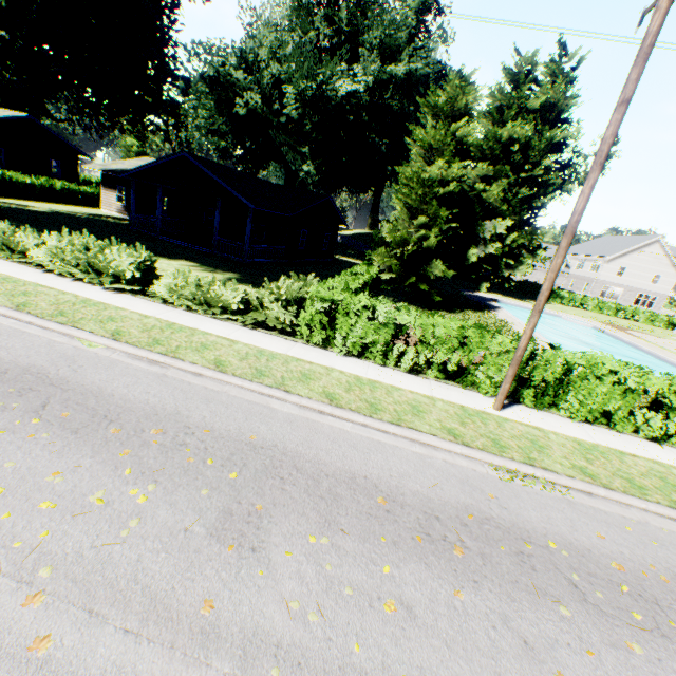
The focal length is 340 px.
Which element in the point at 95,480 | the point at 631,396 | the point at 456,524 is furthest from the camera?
the point at 631,396

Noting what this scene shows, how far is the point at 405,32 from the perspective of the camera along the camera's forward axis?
3048cm

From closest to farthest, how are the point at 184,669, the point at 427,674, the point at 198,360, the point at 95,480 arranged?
the point at 184,669 → the point at 427,674 → the point at 95,480 → the point at 198,360

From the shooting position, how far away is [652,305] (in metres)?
52.7

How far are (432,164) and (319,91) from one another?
17056 mm

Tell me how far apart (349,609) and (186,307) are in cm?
1006

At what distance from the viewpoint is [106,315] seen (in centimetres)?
895

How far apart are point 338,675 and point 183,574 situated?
5.71 feet

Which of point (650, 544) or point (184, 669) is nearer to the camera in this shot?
point (184, 669)

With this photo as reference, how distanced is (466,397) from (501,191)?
34972 mm

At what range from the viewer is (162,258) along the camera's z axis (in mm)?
17922

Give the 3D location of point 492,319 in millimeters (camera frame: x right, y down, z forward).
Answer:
(10193, -1218, 22266)

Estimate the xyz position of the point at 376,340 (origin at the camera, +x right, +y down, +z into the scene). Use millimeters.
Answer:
(1100, 75, 9641)

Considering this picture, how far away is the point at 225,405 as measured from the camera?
21.2 feet

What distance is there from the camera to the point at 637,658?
363cm

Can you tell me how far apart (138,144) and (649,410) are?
82284mm

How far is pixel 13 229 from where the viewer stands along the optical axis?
463 inches

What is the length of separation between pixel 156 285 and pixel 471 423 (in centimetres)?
1032

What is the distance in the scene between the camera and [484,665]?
325 centimetres

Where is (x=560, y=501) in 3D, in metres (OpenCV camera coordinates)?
(3.89, 2.86, 5.91)

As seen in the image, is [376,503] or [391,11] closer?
[376,503]

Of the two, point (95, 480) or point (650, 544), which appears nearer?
point (95, 480)

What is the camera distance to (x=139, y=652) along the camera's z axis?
9.18 ft
